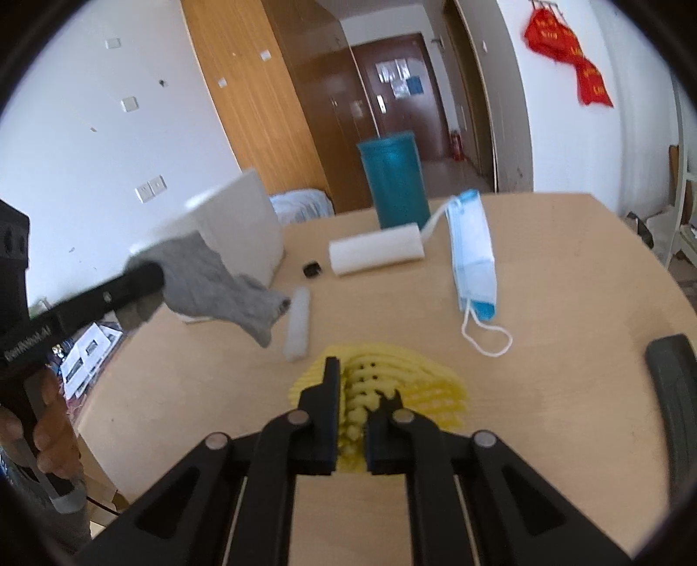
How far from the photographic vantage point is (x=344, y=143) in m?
1.96

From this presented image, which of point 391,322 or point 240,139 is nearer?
point 391,322

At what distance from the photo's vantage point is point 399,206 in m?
0.37

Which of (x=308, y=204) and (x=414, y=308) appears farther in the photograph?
(x=308, y=204)

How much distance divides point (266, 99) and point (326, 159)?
58.1 cm

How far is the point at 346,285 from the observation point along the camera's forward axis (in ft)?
1.08

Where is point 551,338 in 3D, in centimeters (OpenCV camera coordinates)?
(17.6, 3.7, 18.1)

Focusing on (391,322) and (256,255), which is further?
(256,255)

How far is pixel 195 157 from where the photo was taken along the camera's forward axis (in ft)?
4.04

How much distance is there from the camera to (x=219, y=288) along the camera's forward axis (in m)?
0.15

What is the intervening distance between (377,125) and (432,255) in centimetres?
383.9

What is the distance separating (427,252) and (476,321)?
0.14 m

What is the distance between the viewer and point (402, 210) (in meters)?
0.37

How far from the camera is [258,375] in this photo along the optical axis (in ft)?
0.83

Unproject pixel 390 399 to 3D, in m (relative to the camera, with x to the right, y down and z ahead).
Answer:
(0.014, 0.035, 0.087)

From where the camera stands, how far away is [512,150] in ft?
4.35

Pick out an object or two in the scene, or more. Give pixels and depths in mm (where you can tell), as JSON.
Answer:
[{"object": "small black cap", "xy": [312, 270], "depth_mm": 368}, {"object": "blue face mask", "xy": [473, 257], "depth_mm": 265}, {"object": "clear tube", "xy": [299, 325]}, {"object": "yellow foam net", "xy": [405, 383]}, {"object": "white roll", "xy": [377, 255], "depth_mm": 323}]

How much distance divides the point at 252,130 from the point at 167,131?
57.7cm
